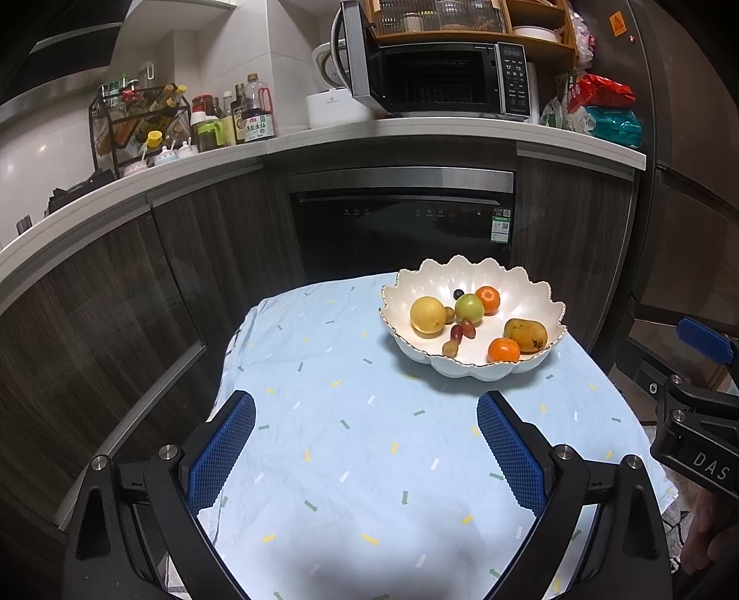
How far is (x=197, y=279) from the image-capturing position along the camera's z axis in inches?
21.39

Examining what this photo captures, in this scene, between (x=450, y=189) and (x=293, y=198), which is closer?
(x=450, y=189)

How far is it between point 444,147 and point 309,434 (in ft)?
1.996

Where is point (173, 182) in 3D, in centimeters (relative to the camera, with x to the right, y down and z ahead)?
(-38.5, -26.3, 42.5)

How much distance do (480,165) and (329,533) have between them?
690mm

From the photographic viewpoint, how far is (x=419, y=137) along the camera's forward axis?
1.772 feet

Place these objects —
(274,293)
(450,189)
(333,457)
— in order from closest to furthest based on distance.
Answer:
(333,457) < (450,189) < (274,293)

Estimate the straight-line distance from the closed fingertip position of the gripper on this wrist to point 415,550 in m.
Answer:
0.192

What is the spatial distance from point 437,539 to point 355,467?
0.117 m

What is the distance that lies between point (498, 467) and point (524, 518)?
0.068 m

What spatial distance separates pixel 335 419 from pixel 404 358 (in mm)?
139

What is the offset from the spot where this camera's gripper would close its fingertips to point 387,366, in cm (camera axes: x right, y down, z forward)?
(3.0, 4.0, 26.9)

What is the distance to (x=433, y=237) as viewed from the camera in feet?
2.216

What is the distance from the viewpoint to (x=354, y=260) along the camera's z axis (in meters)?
0.796

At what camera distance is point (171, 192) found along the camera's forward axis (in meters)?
0.428

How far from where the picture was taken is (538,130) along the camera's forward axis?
40.9 cm

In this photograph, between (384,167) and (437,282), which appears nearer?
(437,282)

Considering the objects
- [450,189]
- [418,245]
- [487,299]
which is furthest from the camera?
[418,245]

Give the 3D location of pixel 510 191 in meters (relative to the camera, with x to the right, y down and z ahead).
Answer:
(0.324, -0.275, 0.538)

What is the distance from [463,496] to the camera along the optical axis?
22.7 centimetres

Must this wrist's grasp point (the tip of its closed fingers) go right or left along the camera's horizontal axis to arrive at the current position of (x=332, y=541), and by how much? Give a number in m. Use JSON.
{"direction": "left", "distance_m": 0.031}

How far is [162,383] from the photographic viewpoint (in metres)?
0.473

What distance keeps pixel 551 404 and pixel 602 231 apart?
496mm

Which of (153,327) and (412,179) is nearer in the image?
(153,327)

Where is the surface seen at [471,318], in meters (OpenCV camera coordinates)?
(0.164, 0.007, 0.420)

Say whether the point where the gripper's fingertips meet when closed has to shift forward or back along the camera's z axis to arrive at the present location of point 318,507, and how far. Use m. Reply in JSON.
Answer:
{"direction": "forward", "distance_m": 0.102}

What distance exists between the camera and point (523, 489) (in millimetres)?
65
